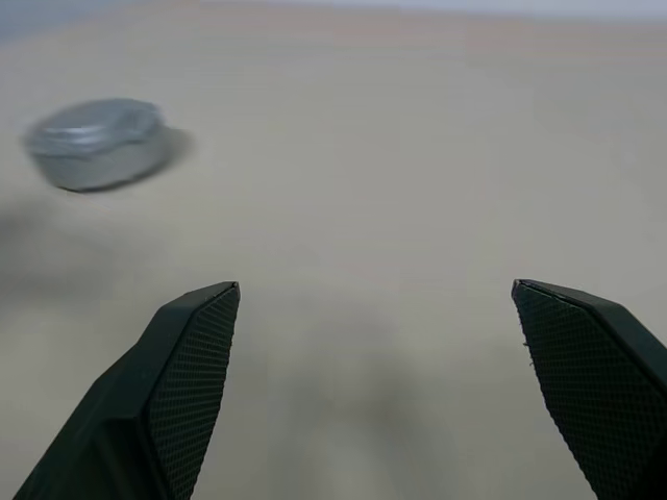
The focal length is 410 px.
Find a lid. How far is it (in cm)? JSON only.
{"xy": [91, 127], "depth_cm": 27.7}
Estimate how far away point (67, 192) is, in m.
0.304
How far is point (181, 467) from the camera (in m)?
0.067
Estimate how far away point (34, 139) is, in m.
0.279
